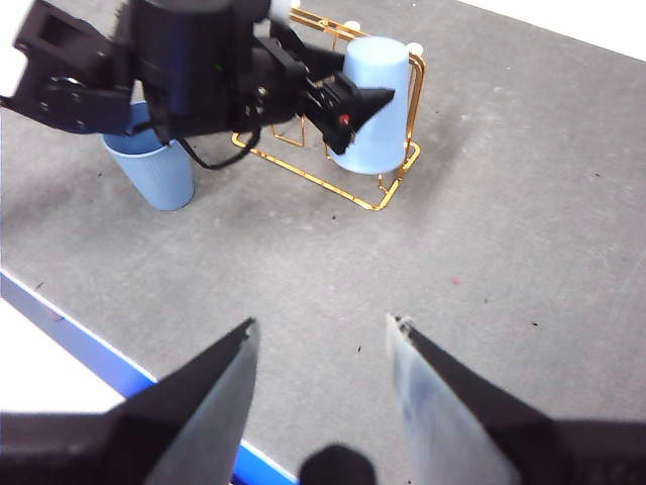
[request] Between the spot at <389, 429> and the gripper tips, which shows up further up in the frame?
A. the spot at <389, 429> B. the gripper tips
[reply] B
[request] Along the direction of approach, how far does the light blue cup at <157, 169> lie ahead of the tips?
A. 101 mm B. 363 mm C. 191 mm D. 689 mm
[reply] B
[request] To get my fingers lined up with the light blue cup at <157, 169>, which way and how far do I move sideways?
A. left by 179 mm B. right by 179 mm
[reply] A
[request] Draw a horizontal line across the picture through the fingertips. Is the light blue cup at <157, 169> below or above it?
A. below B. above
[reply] B
